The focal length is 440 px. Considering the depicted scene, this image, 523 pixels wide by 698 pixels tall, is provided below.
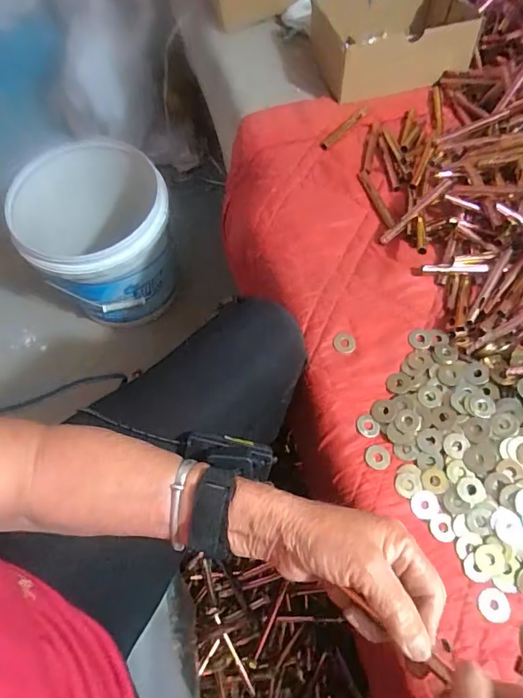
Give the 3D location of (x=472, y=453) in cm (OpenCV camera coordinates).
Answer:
(17.8, 8.9, 37.3)

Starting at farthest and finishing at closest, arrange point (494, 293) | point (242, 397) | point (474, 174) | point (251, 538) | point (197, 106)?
point (197, 106) > point (474, 174) > point (494, 293) > point (242, 397) > point (251, 538)

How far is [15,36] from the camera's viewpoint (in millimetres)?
1156

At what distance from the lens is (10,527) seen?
0.327 meters

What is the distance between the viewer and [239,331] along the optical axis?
0.394m

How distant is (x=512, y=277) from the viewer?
0.448 m

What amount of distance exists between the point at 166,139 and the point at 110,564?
37.05 inches

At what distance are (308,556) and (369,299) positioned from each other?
10.53 inches

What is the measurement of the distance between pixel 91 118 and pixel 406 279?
1045 millimetres

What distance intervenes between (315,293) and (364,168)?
0.190 m

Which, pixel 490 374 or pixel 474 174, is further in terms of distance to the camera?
pixel 474 174

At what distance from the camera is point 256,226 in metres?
0.513

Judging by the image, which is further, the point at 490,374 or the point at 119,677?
the point at 490,374

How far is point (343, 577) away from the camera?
265 mm

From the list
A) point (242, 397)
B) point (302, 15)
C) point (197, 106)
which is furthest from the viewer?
point (197, 106)

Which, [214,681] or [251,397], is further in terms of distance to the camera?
[214,681]

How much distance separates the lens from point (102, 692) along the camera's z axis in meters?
0.310

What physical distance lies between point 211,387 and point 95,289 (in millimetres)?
466

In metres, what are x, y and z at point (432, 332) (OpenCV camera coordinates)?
(0.171, -0.016, 0.442)

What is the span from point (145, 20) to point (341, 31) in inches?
19.75

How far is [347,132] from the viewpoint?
57.5 cm

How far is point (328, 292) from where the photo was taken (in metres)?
0.461

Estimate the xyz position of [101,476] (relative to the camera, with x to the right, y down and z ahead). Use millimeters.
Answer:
(-114, 91, 313)
